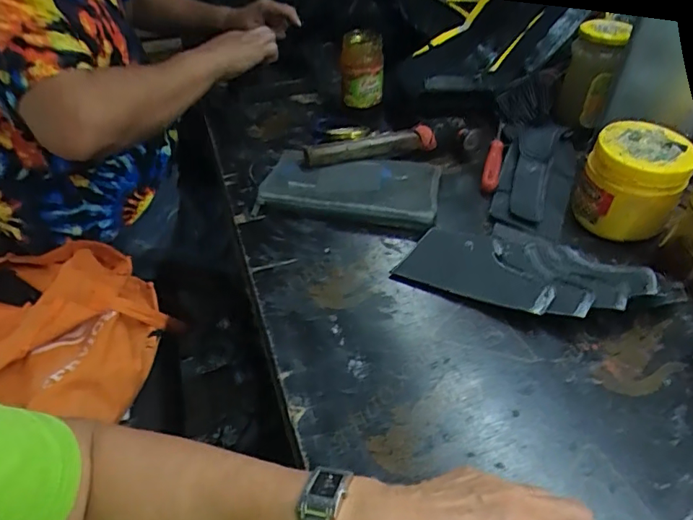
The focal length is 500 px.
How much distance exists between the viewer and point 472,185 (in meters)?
0.606

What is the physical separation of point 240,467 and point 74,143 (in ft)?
1.496

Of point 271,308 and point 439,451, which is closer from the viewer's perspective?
point 439,451

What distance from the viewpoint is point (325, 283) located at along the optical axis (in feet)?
1.649

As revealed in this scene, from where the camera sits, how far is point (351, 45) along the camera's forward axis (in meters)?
0.611

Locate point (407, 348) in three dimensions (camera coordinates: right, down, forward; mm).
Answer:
(53, 77, 436)

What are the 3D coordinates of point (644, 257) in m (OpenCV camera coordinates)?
(0.304, -0.003, 0.508)

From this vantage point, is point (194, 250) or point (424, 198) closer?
point (424, 198)

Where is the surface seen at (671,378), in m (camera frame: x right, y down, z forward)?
(0.266, 0.097, 0.408)

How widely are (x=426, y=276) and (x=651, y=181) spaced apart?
227 mm

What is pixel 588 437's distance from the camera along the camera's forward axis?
37.2cm

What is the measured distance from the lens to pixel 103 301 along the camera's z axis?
2.225ft

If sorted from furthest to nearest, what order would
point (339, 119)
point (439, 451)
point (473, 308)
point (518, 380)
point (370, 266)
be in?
point (339, 119) → point (370, 266) → point (473, 308) → point (518, 380) → point (439, 451)

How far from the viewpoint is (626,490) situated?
34.5cm

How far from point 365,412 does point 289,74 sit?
1.834 feet

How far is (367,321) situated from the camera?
0.464 metres

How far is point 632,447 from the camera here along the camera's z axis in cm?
36.7

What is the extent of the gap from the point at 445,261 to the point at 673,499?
25.8cm

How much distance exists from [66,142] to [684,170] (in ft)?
2.126

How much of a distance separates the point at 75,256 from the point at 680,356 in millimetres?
768

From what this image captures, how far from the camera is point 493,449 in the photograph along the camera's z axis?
36.9 centimetres

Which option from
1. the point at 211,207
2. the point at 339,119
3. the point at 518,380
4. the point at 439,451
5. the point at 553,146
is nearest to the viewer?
the point at 439,451

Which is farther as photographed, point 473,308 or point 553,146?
point 553,146
